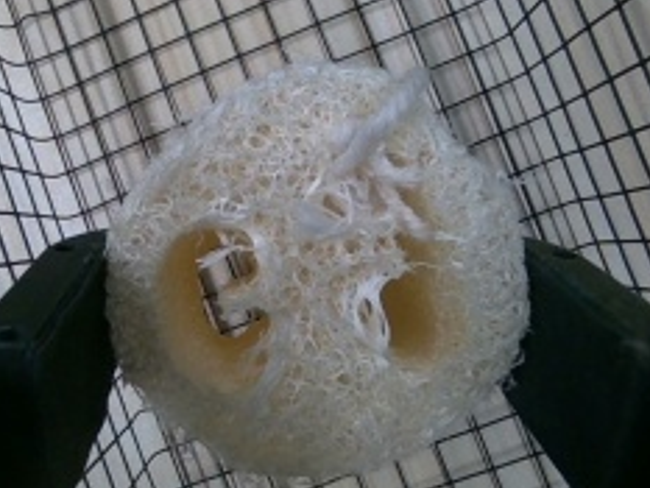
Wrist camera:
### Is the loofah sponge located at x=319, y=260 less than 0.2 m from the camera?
Yes.

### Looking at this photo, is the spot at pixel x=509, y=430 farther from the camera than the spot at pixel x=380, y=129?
Yes.

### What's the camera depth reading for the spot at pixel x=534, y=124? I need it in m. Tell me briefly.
It's about 0.189 m away.

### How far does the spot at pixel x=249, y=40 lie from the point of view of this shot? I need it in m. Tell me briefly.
That's 0.187 m.

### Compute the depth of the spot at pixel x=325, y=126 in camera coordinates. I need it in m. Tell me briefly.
Somewhere near 0.072 m.

